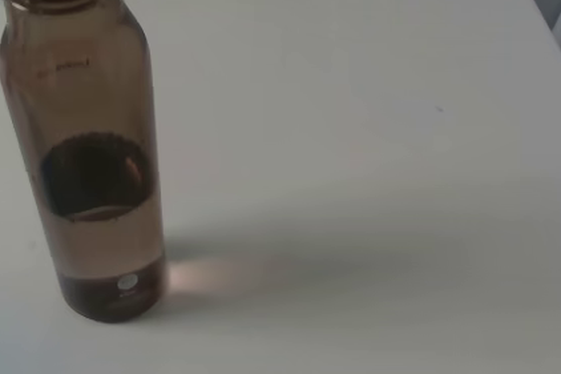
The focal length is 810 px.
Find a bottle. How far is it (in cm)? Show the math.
Position in the image: (81, 128)
Edges: (13, 124), (153, 113)
Span in pixels = √((153 − 13)² + (124 − 113)²) = 140 px
Actual span ≈ 6.0 cm
Depth = focal length × actual span / span in pixels = 810 × 6.0 / 140 = 34.7 cm
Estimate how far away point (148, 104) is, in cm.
35.4
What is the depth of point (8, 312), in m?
0.458
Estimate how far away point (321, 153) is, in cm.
53.2
